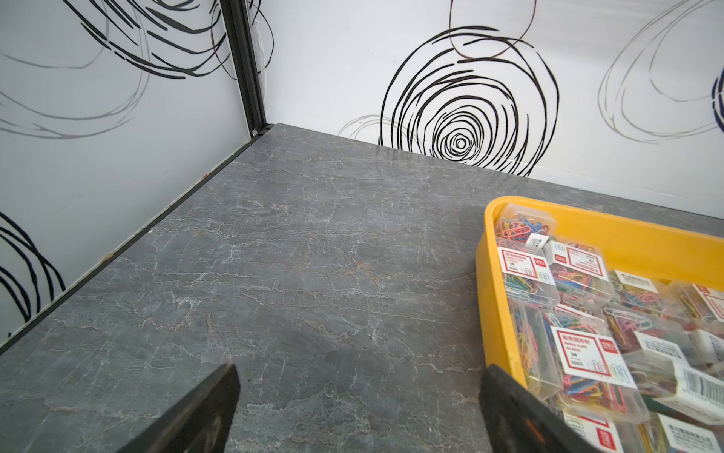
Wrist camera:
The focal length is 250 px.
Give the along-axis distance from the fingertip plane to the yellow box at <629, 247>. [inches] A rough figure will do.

About 7 in.

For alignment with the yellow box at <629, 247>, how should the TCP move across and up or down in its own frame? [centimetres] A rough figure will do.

It's 31 cm to the right and 6 cm down.

